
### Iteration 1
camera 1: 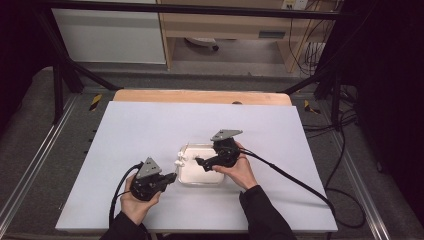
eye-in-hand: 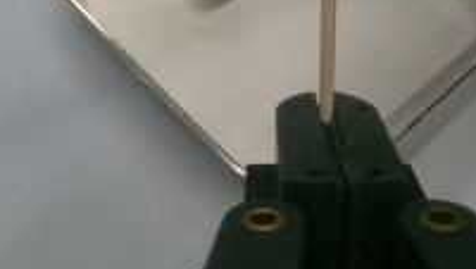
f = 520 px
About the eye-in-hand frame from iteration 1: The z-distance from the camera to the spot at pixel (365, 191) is 7.6 centimeters.
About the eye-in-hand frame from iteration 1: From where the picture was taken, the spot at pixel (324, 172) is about 8.1 centimeters away.

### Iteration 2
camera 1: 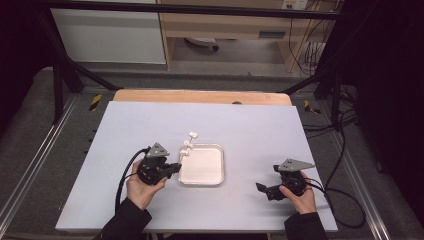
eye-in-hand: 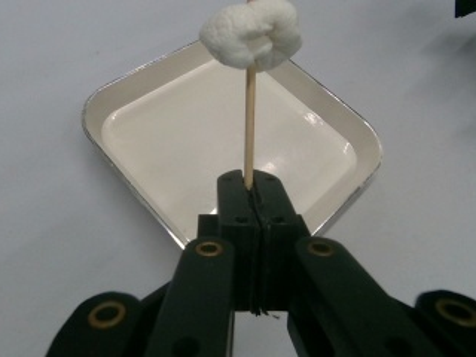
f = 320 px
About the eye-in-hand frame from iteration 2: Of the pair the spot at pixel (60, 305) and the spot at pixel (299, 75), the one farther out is the spot at pixel (299, 75).
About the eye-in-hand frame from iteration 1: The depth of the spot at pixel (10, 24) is 20.8 centimeters.
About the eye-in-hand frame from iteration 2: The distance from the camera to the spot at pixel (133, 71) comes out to 20.5 centimeters.
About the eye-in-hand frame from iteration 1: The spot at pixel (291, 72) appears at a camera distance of 20.0 centimeters.
